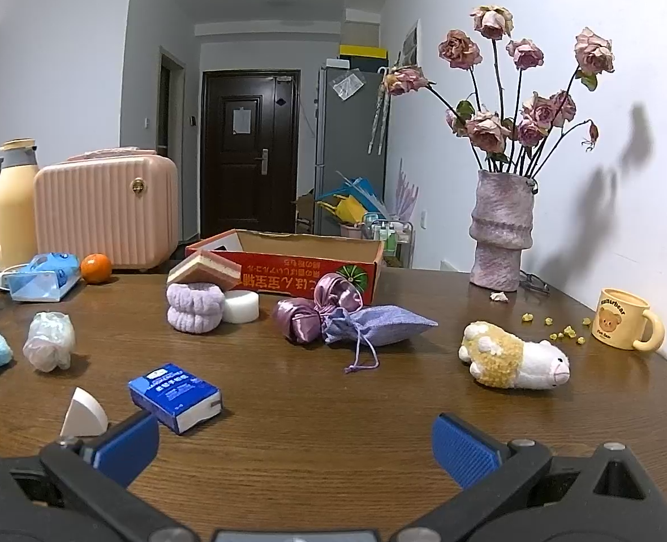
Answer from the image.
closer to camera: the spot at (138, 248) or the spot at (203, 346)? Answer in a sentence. Pretty sure it's the spot at (203, 346).
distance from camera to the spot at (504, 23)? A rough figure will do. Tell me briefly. Looks like 61cm.
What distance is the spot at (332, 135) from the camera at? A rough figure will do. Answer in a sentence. The depth is 326cm.
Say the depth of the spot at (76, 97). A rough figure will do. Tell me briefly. Estimated at 255cm.
